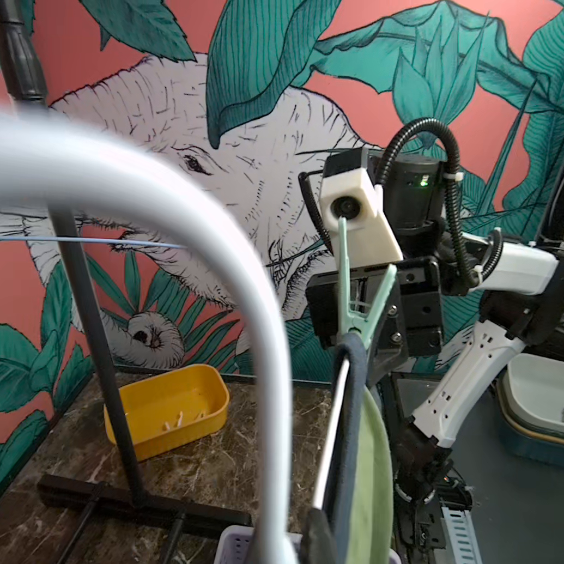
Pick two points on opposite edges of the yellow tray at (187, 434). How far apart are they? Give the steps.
Physical size: about 16.5 cm
Edge pixels: (166, 373), (188, 442)
Apparent size = sqrt((188 - 166)^2 + (442 - 373)^2) = 72 px
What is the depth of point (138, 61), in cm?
65.4
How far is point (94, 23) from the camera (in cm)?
63.2
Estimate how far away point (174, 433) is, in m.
0.723
